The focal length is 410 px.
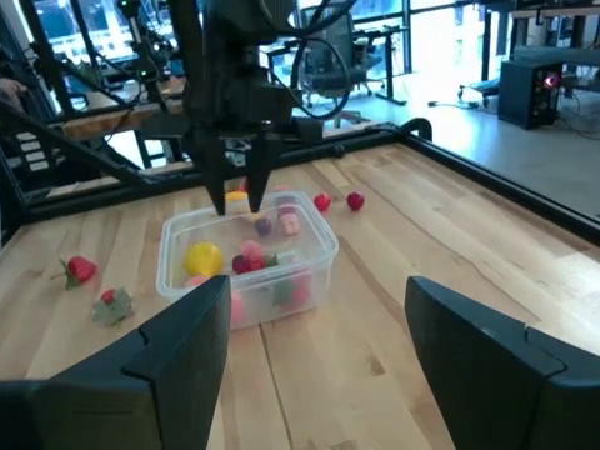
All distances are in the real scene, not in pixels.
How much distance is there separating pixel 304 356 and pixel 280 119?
208mm

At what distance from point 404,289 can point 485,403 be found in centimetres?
34.2

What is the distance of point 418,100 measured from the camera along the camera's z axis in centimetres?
386.5

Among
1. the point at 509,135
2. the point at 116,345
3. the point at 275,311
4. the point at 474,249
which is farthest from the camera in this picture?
the point at 509,135

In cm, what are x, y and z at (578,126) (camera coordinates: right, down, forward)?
(200.8, -70.8, 295.3)

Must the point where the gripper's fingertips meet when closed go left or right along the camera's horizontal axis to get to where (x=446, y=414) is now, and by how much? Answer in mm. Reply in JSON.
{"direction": "right", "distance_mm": 24}

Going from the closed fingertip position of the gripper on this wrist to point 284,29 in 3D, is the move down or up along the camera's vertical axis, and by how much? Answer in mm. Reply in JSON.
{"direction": "up", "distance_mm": 177}

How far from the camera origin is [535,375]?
2.43 inches

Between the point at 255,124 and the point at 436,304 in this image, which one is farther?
the point at 255,124

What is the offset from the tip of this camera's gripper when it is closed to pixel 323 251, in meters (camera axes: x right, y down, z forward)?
(0.013, 0.006, 0.267)

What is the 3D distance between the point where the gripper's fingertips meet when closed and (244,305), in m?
0.265

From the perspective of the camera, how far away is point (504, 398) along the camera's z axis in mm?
69

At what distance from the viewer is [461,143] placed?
295.9cm

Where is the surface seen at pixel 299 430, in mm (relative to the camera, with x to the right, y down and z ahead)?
(-1, 143, 281)

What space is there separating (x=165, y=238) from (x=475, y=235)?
0.351 m

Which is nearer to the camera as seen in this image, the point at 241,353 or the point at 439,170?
the point at 241,353

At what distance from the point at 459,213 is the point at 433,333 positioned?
1.558 feet

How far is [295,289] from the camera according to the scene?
1.215 ft

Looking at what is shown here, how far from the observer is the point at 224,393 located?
320mm

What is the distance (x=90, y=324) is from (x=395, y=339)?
313 mm

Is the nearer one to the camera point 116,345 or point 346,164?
point 116,345

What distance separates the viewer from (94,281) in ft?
1.647

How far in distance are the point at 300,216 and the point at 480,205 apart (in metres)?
0.251

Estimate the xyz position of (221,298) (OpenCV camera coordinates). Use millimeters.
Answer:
(-18, 17, 92)

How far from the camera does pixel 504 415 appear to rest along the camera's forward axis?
6.9cm

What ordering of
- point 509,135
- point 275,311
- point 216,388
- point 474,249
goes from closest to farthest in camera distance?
point 216,388
point 275,311
point 474,249
point 509,135

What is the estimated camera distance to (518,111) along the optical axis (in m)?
3.108
